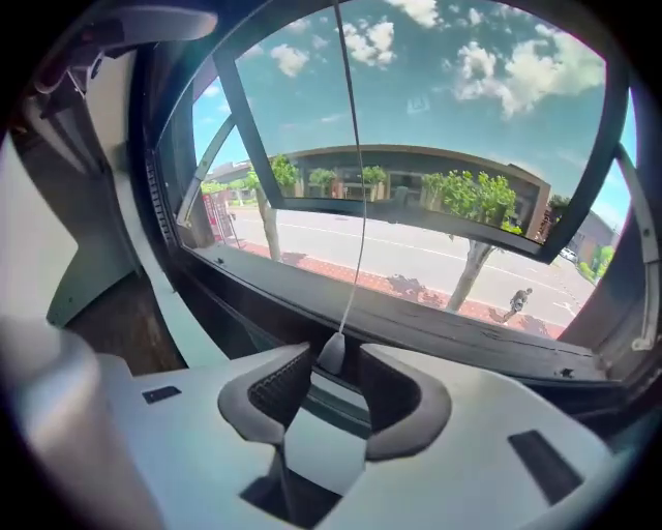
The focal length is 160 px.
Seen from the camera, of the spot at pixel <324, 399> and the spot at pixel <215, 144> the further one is the spot at pixel <324, 399>.
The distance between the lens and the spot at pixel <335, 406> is 64.5 cm.
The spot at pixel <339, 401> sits 65.3 cm from the camera.
